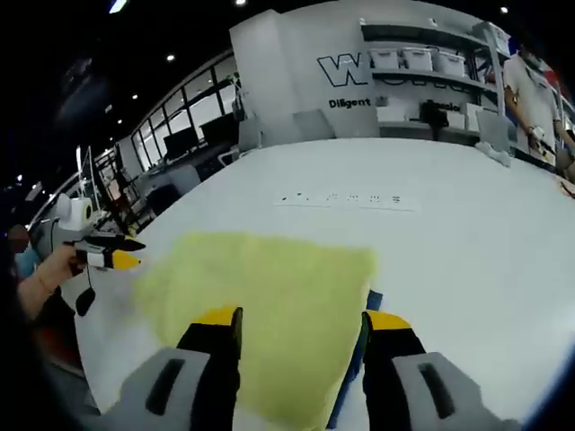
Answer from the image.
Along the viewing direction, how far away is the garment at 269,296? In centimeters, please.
20.4
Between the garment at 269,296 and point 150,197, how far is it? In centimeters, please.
269.9
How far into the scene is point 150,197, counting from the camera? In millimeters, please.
1989
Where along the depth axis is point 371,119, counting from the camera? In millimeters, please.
1991
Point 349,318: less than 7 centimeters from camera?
no
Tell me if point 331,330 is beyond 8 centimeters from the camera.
yes
